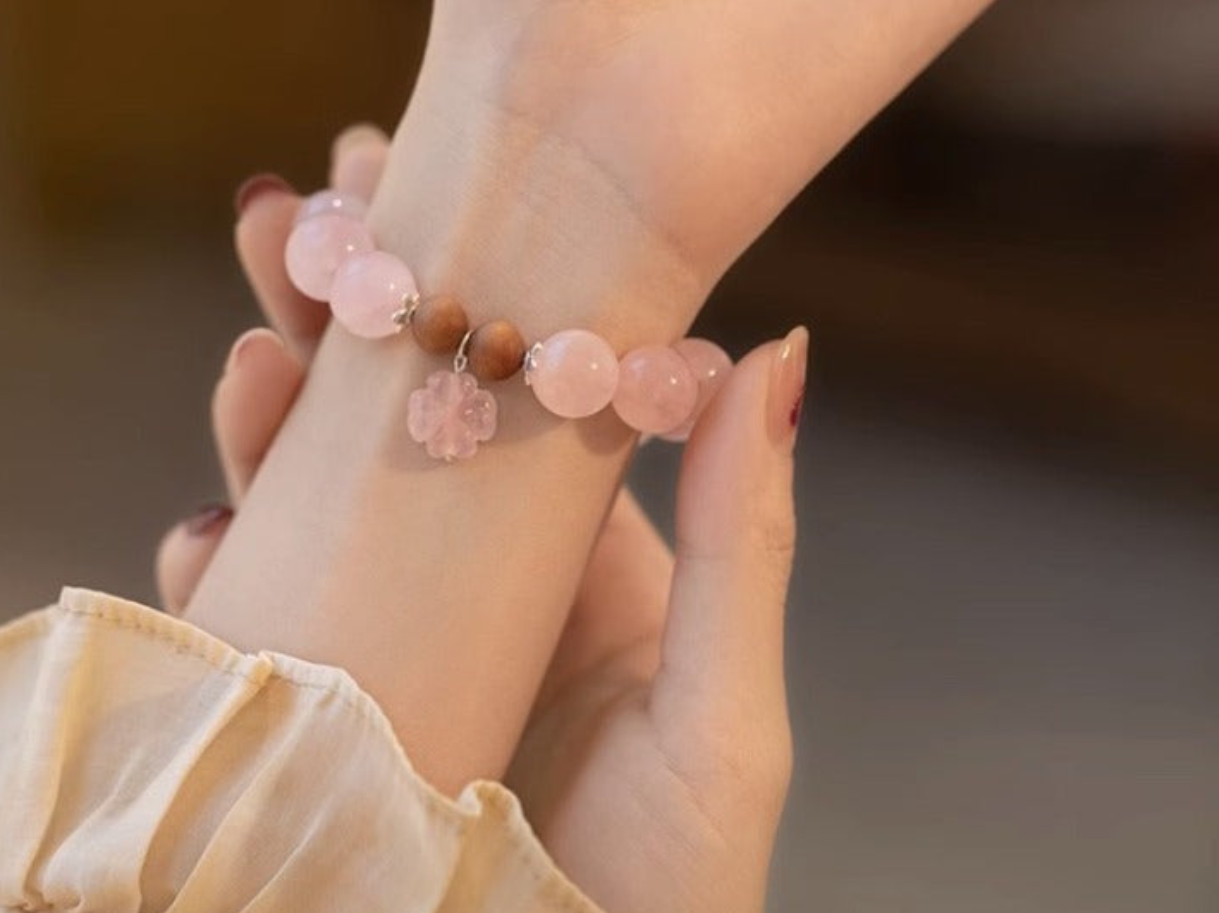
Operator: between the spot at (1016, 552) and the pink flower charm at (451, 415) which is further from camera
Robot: The spot at (1016, 552).
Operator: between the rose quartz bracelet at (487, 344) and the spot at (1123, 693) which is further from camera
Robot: The spot at (1123, 693).
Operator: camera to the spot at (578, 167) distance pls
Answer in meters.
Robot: Approximately 0.357 m.
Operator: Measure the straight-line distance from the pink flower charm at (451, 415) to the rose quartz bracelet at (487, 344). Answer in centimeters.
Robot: Approximately 1.2 cm.
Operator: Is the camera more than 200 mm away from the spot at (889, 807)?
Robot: Yes.
